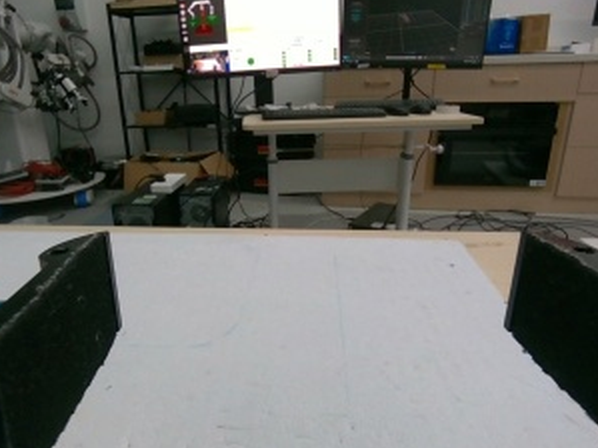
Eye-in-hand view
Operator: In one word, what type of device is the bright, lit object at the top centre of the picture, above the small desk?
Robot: Monitor
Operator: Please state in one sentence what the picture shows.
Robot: The picture shows an empty white tabletop between two dark gripper jaws, with a computer workstation and laboratory-style equipment in the background.
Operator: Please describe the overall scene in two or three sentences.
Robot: The view looks across a bare white work surface, with a dark gripper jaw visible on either side. Beyond it is a cluttered room containing a small desk with a keyboard and two screens, a black shelf rack, and wooden cabinets. Cables and equipment lie on the floor, and robotic machinery is partly visible on the left.
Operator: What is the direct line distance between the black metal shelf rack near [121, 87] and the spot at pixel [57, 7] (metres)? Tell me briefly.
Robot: ~0.85 metres
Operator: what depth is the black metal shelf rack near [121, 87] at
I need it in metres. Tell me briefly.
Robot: 2.87 metres.
